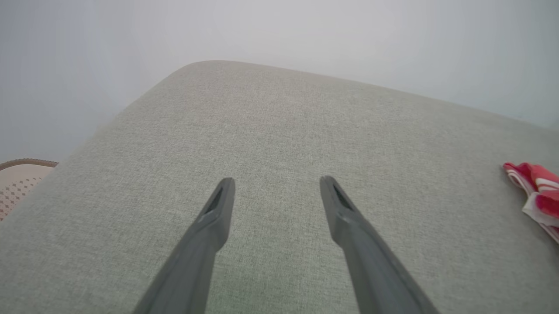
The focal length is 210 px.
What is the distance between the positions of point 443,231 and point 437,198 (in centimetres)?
3.5

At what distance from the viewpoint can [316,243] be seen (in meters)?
0.170

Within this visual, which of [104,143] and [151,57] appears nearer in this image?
[104,143]

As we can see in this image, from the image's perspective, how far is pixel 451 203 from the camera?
0.674ft

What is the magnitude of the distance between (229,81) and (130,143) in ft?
0.627

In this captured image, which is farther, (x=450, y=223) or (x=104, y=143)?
(x=104, y=143)

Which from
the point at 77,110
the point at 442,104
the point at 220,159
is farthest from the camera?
the point at 77,110

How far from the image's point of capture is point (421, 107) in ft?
1.157

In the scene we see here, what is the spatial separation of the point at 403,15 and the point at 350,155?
456 mm

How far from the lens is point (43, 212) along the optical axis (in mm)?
177

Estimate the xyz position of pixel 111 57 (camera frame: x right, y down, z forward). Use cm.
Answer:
(-47.9, -26.4, 59.9)

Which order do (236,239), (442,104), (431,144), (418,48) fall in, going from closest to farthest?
(236,239), (431,144), (442,104), (418,48)

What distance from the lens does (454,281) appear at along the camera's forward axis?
160 mm

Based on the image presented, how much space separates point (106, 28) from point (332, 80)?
2.040ft

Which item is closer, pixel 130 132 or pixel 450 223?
pixel 450 223

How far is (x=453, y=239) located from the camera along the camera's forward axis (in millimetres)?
181

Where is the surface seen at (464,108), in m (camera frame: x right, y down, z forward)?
(0.343, -0.074, 0.383)

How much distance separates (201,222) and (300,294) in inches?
4.55

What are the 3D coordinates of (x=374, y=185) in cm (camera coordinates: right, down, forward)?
(9.6, 3.6, 21.2)

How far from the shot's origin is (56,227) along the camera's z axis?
0.164 metres

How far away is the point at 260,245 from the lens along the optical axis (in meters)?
0.165

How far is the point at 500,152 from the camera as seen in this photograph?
277mm

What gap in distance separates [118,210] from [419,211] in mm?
266
